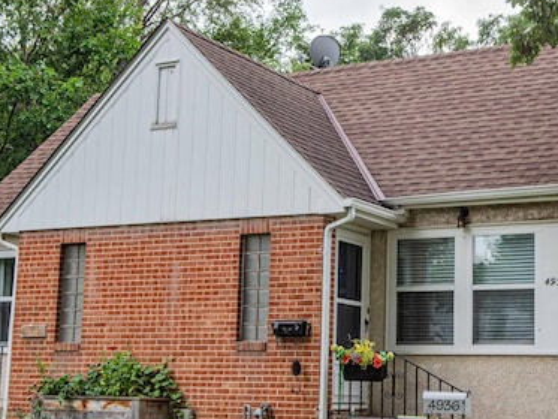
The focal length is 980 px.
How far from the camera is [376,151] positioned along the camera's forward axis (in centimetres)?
1386

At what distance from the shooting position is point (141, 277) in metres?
12.9

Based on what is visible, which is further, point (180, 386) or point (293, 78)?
point (293, 78)

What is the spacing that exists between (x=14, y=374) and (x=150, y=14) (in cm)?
1916

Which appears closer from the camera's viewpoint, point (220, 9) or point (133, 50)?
point (133, 50)

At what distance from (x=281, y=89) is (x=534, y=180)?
14.5ft

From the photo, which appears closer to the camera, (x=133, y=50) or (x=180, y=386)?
(x=180, y=386)

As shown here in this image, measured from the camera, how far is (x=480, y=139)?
1309 centimetres

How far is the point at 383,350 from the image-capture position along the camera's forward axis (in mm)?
12451

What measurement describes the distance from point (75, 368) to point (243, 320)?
2.53m

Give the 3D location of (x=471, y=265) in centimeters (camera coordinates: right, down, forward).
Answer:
(241, 70, 1210)

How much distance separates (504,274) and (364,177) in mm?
2414

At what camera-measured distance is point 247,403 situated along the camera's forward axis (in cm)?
1176

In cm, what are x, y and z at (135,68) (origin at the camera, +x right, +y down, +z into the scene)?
(-194, -191, 1350)

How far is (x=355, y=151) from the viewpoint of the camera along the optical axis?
46.0ft

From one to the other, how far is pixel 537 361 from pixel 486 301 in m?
1.00

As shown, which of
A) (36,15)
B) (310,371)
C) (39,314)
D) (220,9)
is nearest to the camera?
(310,371)

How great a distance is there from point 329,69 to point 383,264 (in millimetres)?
5422

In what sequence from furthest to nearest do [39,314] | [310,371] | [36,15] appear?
[36,15] > [39,314] > [310,371]

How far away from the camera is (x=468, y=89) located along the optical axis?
14.6 m

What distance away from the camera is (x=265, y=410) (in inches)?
455

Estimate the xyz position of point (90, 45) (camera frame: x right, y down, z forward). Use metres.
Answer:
(-4.11, -3.58, 21.91)

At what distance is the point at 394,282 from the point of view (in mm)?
12615
